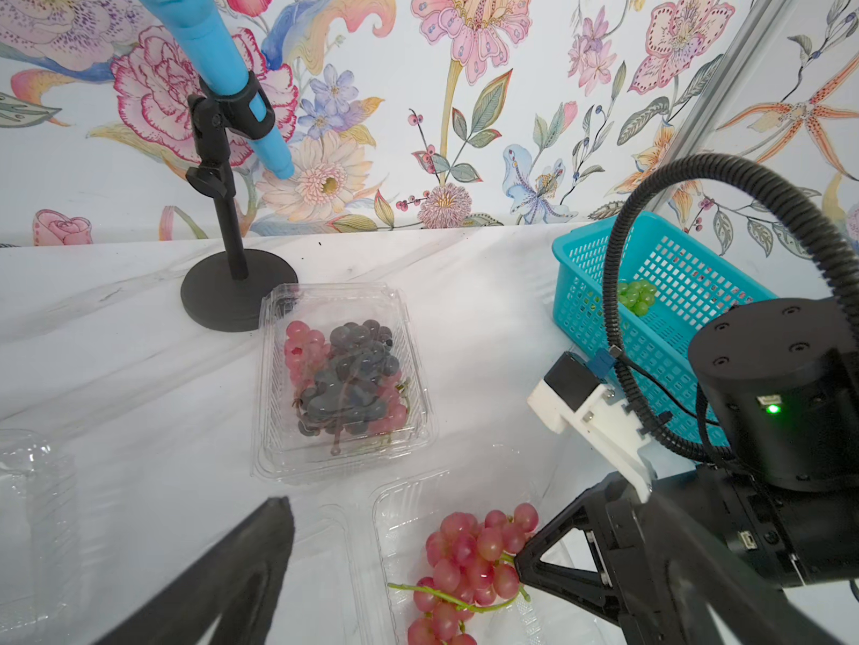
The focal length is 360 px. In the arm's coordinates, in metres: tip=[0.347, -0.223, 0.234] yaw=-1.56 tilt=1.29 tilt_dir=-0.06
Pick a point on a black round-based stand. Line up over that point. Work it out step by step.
Black round-based stand: at (220, 301)
Where the gripper would land: (388, 642)
Offset right in the picture ≈ -0.209 m
Offset up in the picture ≈ 0.241 m
Picture right, in the arm's axes = (cos(yaw), sin(yaw)) = (cos(-1.56), sin(-1.56)) = (0.011, -1.000)
Picture up, in the arm's axes = (-sin(yaw), cos(yaw)) = (1.000, 0.011)
Move = offset right · picture right + offset up · picture up = -0.209 · (0.011, -1.000) + 0.241 · (1.000, 0.011) = (0.239, 0.212) m
New position = tip + move = (0.347, -0.223) + (0.239, 0.212) = (0.586, -0.011) m
Length of the move = √(0.239² + 0.212²) = 0.319 m
Lined up before moving (within 0.02 m)? 0.319 ≥ 0.02, so no
